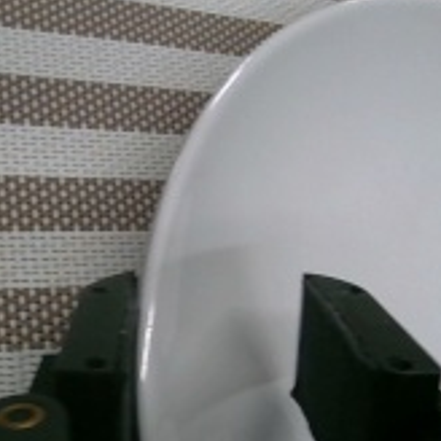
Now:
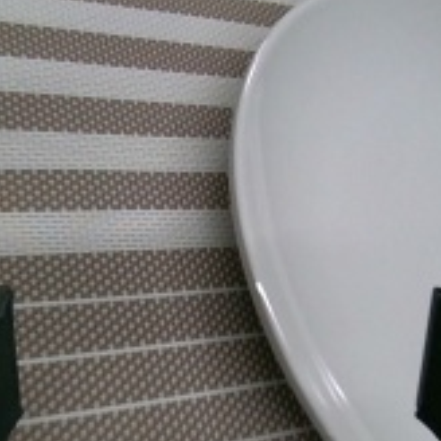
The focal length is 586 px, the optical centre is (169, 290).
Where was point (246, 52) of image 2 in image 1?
[203, 93]
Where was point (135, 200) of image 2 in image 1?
[6, 331]
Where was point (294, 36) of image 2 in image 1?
[264, 85]
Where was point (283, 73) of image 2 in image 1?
[242, 143]
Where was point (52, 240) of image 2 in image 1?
out of view
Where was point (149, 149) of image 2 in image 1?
[37, 248]
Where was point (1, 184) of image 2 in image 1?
out of view
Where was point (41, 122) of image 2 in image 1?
out of view
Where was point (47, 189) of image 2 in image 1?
out of view
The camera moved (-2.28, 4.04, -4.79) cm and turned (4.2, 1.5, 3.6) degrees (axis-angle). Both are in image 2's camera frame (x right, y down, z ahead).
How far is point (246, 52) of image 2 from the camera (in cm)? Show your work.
Same point in image 1: (203, 93)
Lens distortion: small
With the camera's turn undone = (203, 93) rotated by (-4.2, -1.5, -3.6) degrees = (176, 139)
Disparity in y = 139 - 52 = 87 px
Pixels from centre = 139 - 290 = -151 px
Depth = (focal length * move down - pixels from centre * move ahead) / disparity = (586 * 4.04 - (-151) * (-4.79)) / 87 = (2367.44 - 723.29) / 87 = 1644.15 / 87 = 18.9 cm
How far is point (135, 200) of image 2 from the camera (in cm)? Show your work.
Same point in image 1: (6, 331)
Lens distortion: small
With the camera's turn undone = (6, 331) rotated by (-4.2, -1.5, -3.6) degrees = (-8, 386)
Disparity in y = 386 - 200 = 186 px
Pixels from centre = 386 - 290 = 96 px
Depth = (focal length * move down - pixels from centre * move ahead) / disparity = (586 * 4.04 - 96 * (-4.79)) / 186 = (2367.44 - (-459.84)) / 186 = 2827.28 / 186 = 15.2 cm
